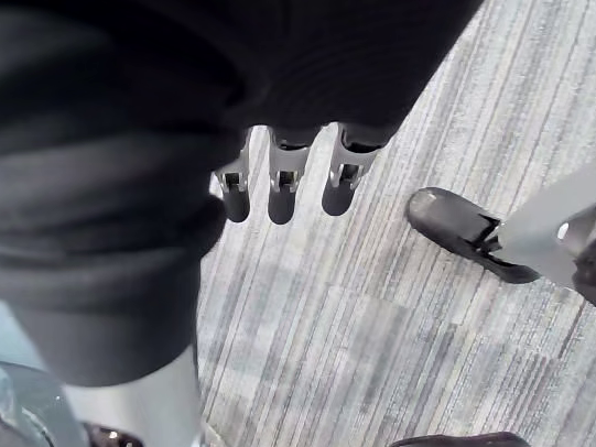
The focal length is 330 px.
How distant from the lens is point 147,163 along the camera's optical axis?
50 mm

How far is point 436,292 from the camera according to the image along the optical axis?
1.676 feet

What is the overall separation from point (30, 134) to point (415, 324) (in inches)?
21.39

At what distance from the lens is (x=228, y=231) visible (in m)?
0.57

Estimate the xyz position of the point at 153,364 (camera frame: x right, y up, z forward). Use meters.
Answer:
(-0.028, -0.028, 0.062)

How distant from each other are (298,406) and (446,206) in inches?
15.24

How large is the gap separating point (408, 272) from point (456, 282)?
0.07m

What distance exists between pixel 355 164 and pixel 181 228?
95 millimetres

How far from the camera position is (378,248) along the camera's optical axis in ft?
1.72

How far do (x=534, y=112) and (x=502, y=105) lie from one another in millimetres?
42

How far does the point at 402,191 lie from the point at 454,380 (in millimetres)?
294

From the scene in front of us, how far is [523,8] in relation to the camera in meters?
0.51

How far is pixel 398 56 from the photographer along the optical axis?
65 mm

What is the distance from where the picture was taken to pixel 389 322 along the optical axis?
0.52 metres

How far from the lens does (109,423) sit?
0.06 meters

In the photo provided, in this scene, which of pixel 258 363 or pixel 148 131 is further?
pixel 258 363

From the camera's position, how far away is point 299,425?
530 millimetres

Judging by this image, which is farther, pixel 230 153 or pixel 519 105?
pixel 519 105

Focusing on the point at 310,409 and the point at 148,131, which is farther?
the point at 310,409

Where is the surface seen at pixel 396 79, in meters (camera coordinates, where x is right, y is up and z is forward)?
(0.020, 0.029, 0.071)

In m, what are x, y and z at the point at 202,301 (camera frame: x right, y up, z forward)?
(-0.171, -0.140, 0.577)

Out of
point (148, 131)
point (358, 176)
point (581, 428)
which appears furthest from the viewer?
point (581, 428)

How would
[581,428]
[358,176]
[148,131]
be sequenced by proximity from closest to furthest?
[148,131] → [358,176] → [581,428]
